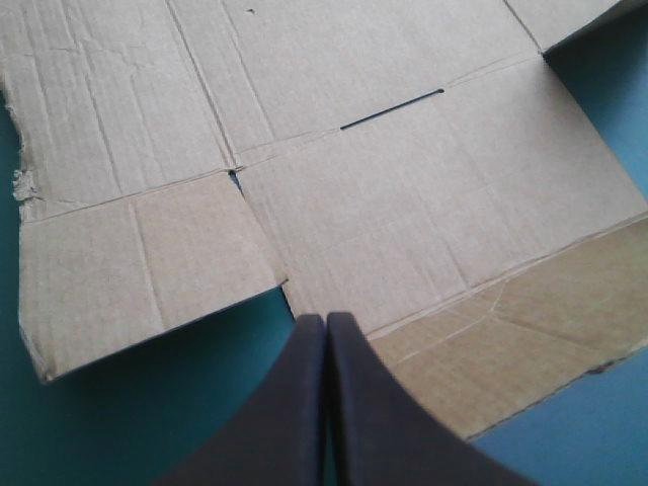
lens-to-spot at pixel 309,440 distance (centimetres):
6.8
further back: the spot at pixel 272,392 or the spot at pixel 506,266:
spot at pixel 506,266
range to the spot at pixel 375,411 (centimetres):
7.6
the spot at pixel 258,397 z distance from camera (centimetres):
8.1
